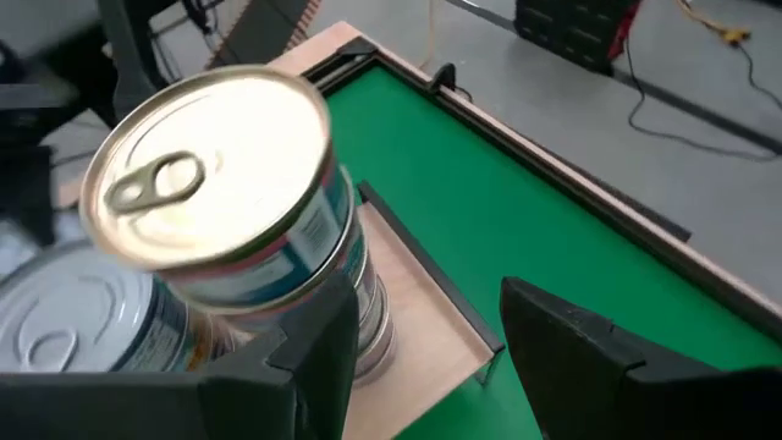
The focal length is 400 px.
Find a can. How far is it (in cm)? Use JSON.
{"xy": [215, 197], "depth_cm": 12.9}
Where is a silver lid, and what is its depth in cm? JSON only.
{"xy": [75, 298], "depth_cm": 18.1}
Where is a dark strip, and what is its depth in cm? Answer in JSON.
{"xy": [368, 193], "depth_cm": 39.3}
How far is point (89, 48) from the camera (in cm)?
70.9
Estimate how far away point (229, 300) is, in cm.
14.0
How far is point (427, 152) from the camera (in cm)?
65.1
